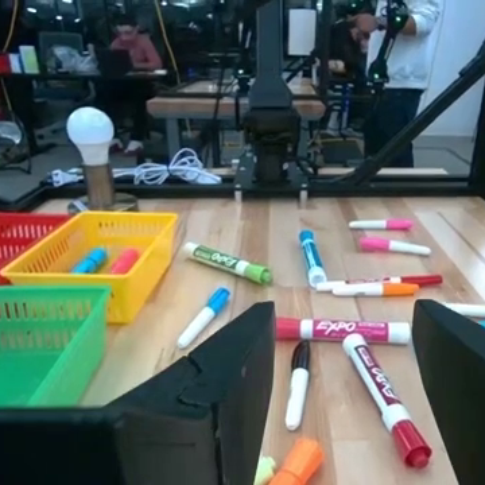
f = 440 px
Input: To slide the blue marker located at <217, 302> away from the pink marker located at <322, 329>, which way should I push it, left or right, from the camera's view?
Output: left
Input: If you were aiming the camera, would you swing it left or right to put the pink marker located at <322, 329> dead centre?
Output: right
